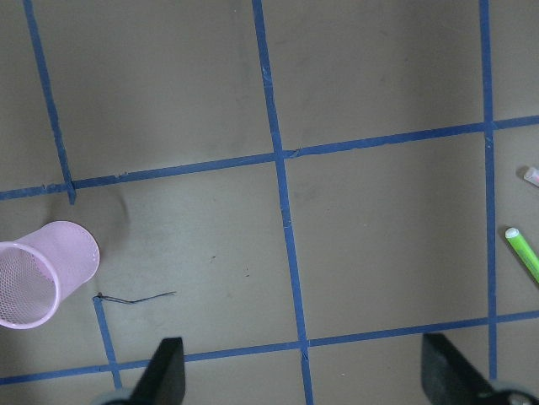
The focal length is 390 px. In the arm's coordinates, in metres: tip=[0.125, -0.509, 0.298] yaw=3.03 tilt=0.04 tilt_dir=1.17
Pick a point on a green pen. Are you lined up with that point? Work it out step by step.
Green pen: at (514, 236)
Spot straight below the gripper: (284, 214)
Gap right in the picture ≈ 0.264 m
Gap up in the picture ≈ -0.032 m
Picture right, in the arm's axes = (cos(yaw), sin(yaw)) = (cos(3.03), sin(3.03)) = (-0.994, 0.111)
Picture up, in the arm's axes = (-sin(yaw), cos(yaw)) = (-0.111, -0.994)
Move = gap right * picture right + gap up * picture up = 0.264 * (-0.994, 0.111) + (-0.032) * (-0.111, -0.994) = (-0.259, 0.061) m
New position = tip + move = (0.125, -0.509) + (-0.259, 0.061) = (-0.134, -0.448) m
Distance to move = sqrt((-0.259)^2 + 0.061^2) = 0.266 m
Lined up (within 0.02 m)? 0.266 >= 0.02, so no
